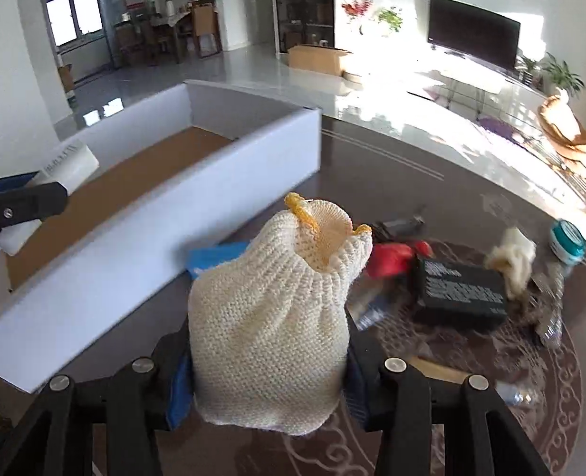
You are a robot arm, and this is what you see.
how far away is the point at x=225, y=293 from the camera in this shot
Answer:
Around 0.09 metres.
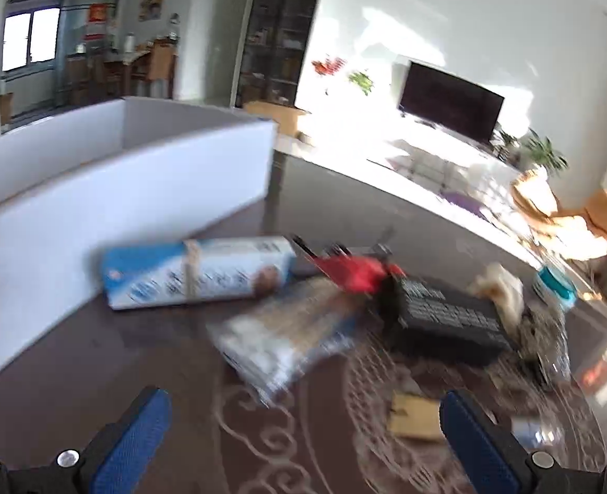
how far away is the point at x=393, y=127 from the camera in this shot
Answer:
Around 2.56 metres.
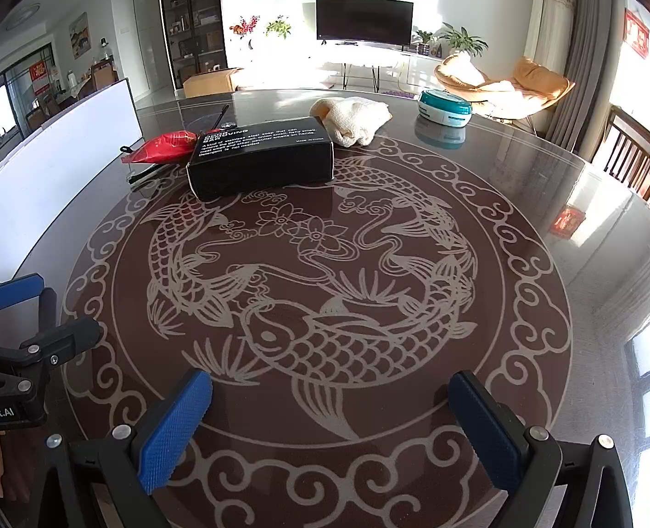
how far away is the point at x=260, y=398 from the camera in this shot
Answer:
Around 0.11 metres.
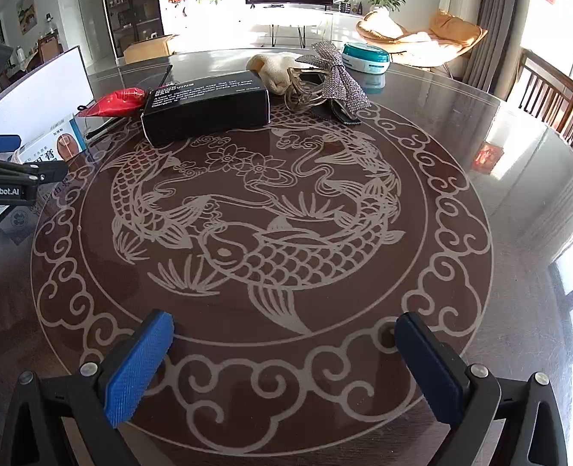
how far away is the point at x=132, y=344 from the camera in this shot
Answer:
Around 0.08 metres.
